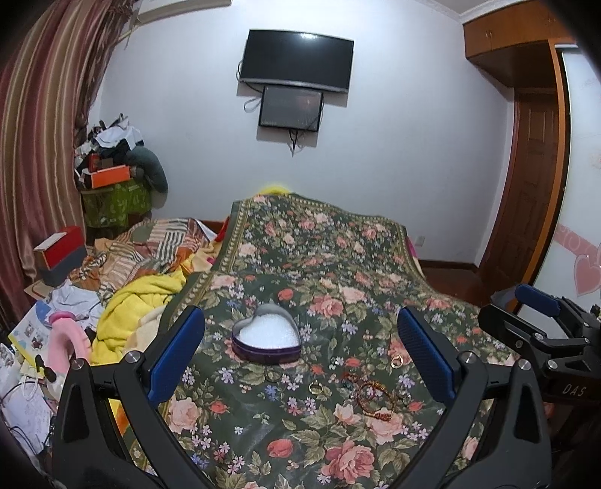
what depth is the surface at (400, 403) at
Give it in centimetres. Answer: 24.1
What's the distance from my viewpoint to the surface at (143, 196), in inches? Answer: 53.8
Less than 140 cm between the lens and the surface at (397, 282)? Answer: yes
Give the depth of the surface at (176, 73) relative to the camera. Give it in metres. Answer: 1.160
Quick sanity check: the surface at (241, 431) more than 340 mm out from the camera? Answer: no
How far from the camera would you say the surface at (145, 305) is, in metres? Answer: 0.389
